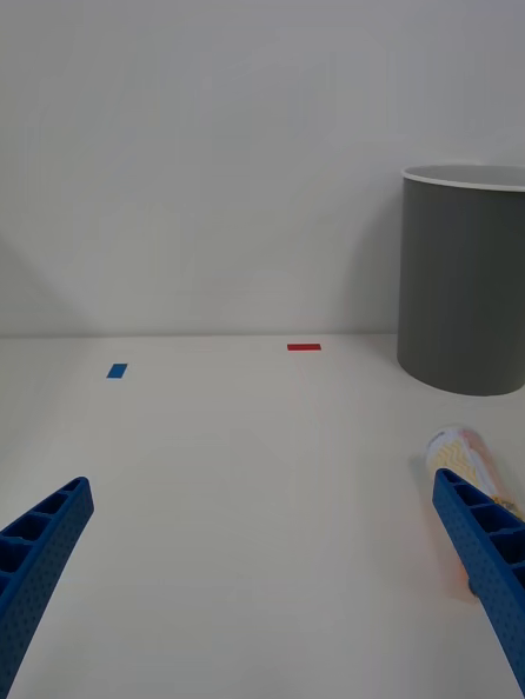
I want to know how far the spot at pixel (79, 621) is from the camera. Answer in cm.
approx. 29.3 cm
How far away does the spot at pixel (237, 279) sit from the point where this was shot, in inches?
approx. 25.2 in
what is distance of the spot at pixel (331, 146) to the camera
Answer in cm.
approx. 56.1 cm
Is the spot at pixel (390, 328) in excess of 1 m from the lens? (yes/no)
no
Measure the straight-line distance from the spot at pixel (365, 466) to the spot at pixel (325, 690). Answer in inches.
approx. 7.7 in
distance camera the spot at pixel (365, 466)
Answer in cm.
approx. 42.1 cm
